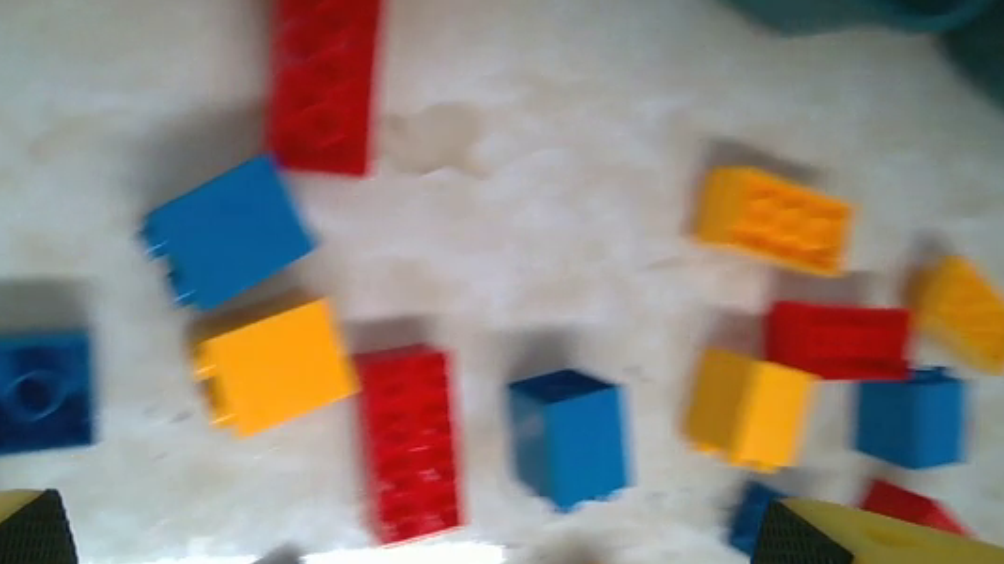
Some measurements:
To separate the red lego at x=329, y=2 from the blue brick at x=910, y=423 by inserting the gripper between them, on which side of the red lego at x=329, y=2 does it enter in the image, right or left?
[A] left [B] right
[B]
From the camera's view, which of left or right makes the statement 'the red lego at x=329, y=2 lies to the ___ of the blue brick at x=910, y=423' true?
[A] right [B] left
[B]
If the yellow brick at x=754, y=213 and the blue lego at x=234, y=232 traded places in a tray, with the blue lego at x=234, y=232 moving to where the yellow brick at x=754, y=213 is, which way in the image would the blue lego at x=234, y=232 move, left or right?
[A] right [B] left
[A]
Which side edge of the image does the blue lego at x=234, y=232 fail to be nearer to than the yellow brick at x=754, y=213, left or right?
[A] right [B] left
[A]
Which wording, closer to or farther from, turns 'the blue lego at x=234, y=232 is ___ the lens than the blue brick at x=910, y=423' into an incorrect statement?
[A] farther from [B] closer to
[A]
If the camera fired its flash, would the blue brick at x=910, y=423 catch more of that light than the blue lego at x=234, y=232?
[A] yes [B] no
[B]
